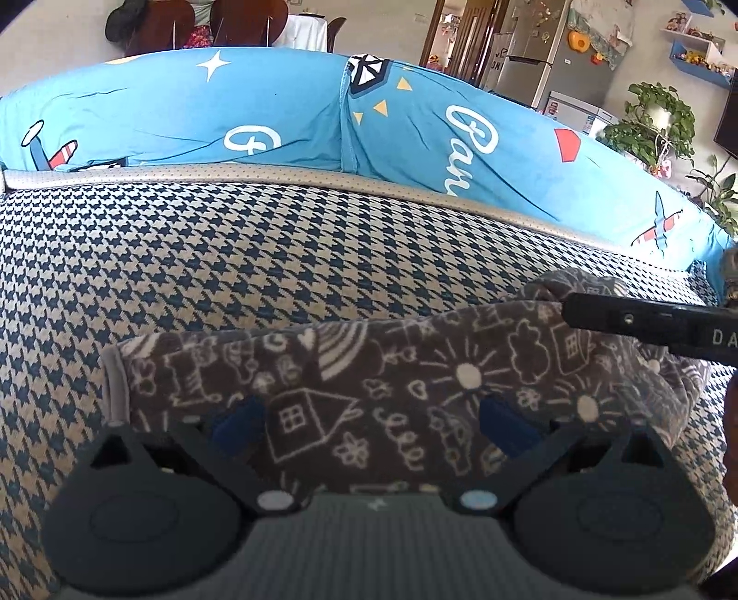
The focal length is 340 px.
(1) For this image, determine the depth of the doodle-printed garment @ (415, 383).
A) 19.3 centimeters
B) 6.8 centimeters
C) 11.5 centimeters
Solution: A)
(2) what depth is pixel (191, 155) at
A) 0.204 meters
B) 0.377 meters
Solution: B)
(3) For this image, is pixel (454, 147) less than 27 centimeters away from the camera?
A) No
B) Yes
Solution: A)
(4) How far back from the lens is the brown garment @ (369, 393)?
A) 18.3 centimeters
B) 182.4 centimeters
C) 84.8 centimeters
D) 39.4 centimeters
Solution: A)
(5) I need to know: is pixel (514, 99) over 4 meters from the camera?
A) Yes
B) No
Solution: B)
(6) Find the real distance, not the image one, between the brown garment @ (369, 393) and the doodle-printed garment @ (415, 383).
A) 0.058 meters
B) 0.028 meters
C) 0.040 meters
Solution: B)
